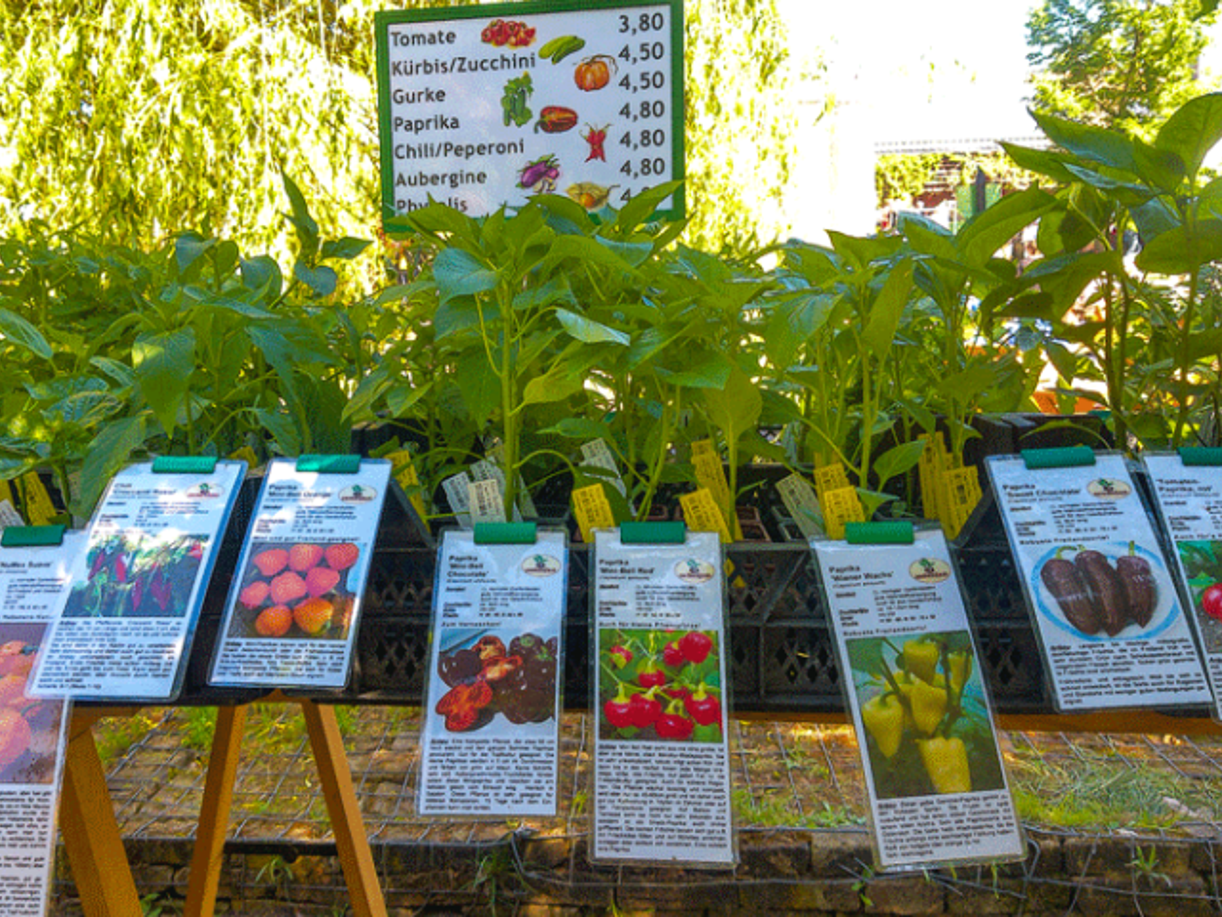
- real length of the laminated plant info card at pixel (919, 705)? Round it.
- I'd say 0.21 m.
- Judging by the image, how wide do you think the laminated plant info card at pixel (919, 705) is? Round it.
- The laminated plant info card at pixel (919, 705): about 0.09 m.
